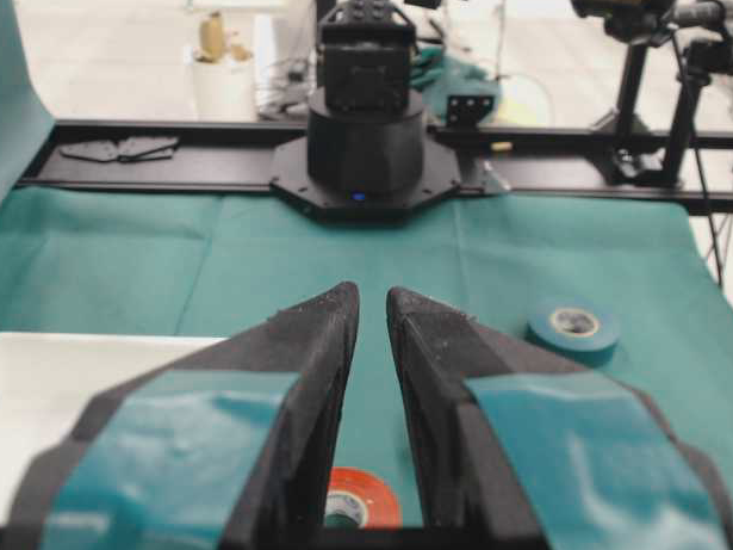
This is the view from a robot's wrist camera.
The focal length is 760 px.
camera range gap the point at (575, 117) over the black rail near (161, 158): 1.801 m
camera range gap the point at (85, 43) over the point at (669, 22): 3.310 m
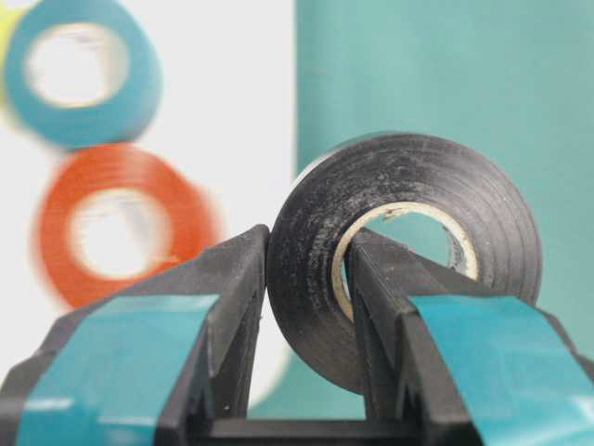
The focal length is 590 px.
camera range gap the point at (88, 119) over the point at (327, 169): 0.109 m
